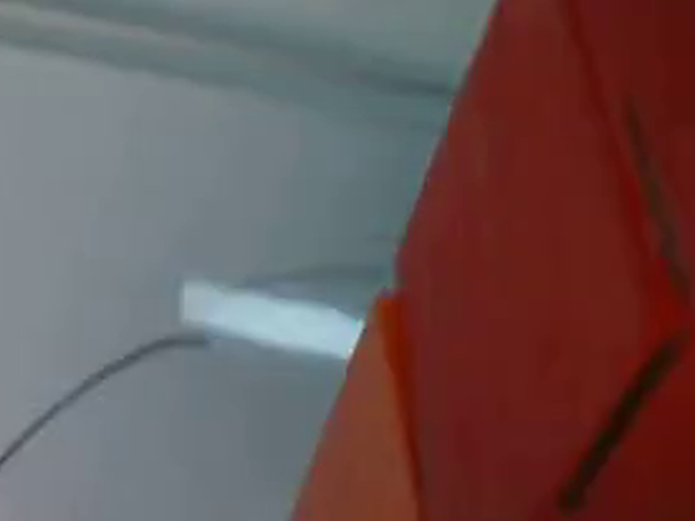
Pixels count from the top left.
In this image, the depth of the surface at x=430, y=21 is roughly 32 centimeters.
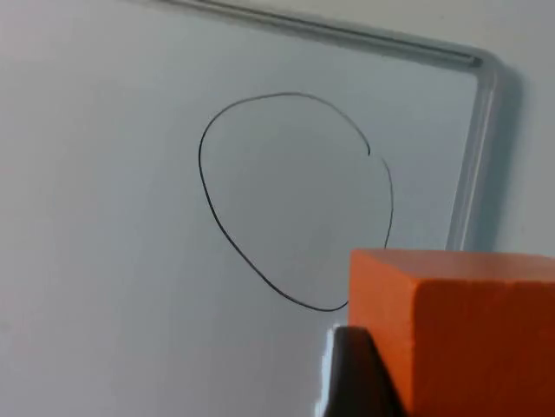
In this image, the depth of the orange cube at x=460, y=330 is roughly 10 centimeters.
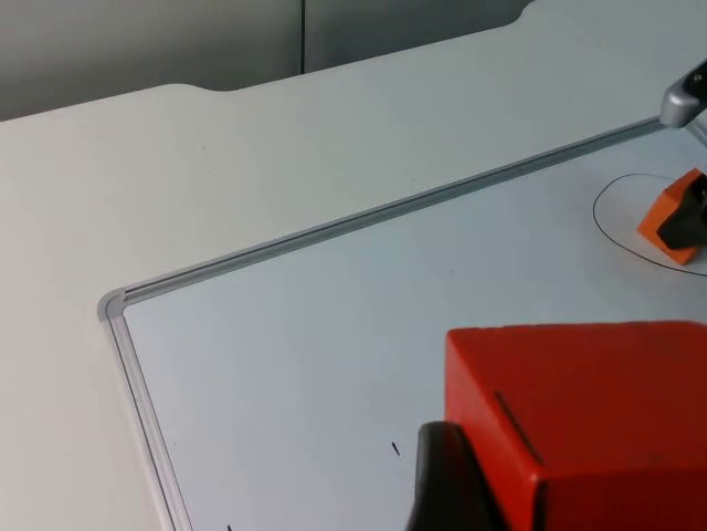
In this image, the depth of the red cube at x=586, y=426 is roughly 9 centimeters.
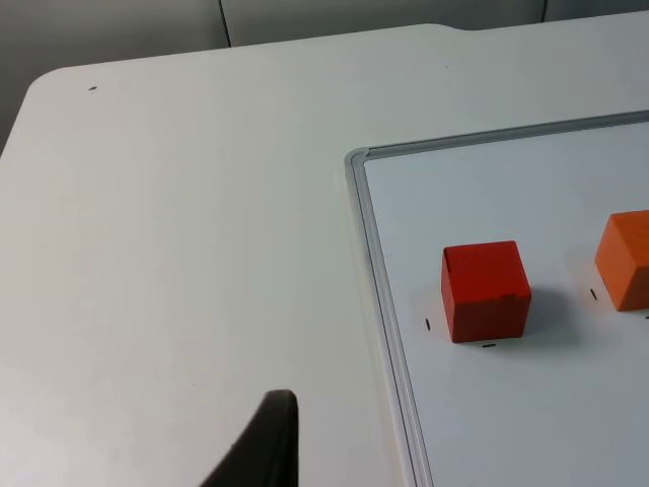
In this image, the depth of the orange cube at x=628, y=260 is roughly 43 centimeters.
